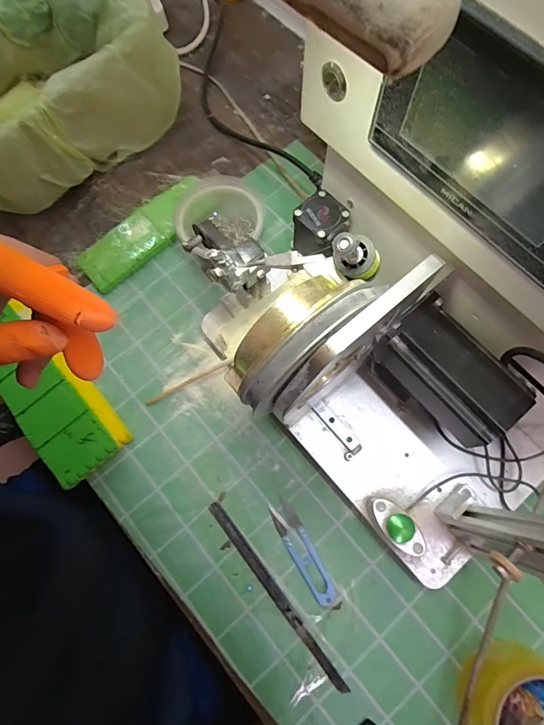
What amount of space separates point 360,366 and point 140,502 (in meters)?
0.270

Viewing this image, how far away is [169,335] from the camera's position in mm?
463

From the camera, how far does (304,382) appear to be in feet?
0.794

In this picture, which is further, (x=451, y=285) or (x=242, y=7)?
(x=242, y=7)

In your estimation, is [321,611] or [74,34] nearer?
[321,611]

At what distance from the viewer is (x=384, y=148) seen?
9.41 inches

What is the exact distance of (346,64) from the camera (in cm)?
23.3

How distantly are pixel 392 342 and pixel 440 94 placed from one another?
0.562ft

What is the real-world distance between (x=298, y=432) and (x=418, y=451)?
0.120m

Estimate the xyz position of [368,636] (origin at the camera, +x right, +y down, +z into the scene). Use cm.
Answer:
(8.8, 25.3, 36.4)

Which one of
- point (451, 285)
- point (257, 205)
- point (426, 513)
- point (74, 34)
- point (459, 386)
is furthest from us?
point (74, 34)

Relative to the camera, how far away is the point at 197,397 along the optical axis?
0.438m

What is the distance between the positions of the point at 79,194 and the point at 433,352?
0.498 meters

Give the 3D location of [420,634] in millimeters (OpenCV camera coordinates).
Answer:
(138, 251, 365)

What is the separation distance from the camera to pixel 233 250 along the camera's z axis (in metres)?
0.340

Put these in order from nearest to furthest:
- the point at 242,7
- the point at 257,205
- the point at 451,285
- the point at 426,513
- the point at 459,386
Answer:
the point at 459,386, the point at 451,285, the point at 426,513, the point at 257,205, the point at 242,7

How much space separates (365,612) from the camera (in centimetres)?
37.3

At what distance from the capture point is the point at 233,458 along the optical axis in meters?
0.418

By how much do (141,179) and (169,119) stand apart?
10.2 centimetres

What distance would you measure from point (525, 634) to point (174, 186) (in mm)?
617

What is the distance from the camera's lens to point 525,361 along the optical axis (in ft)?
1.057

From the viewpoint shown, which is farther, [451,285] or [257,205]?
[257,205]

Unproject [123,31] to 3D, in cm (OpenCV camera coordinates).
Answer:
(-18.2, -40.6, 48.4)
